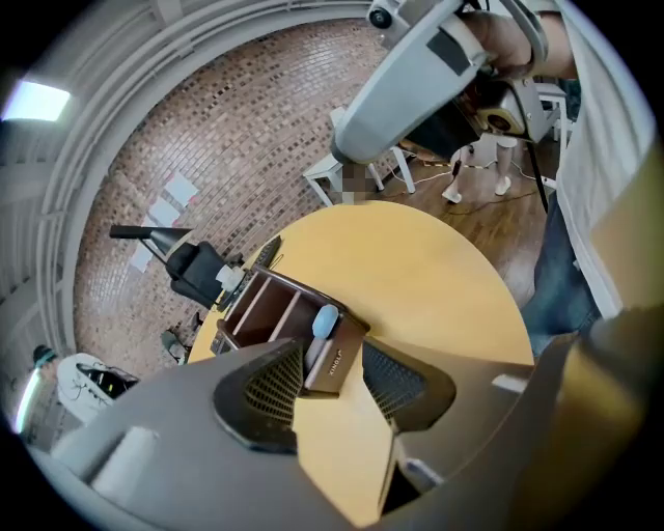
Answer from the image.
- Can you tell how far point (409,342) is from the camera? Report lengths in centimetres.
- 15.8 centimetres
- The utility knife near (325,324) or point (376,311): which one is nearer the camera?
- The utility knife near (325,324)
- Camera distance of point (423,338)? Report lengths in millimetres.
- 151 millimetres
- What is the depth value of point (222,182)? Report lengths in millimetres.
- 1219 millimetres
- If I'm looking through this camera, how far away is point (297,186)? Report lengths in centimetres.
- 156.3 centimetres
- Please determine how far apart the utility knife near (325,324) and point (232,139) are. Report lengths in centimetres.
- 180.1 centimetres
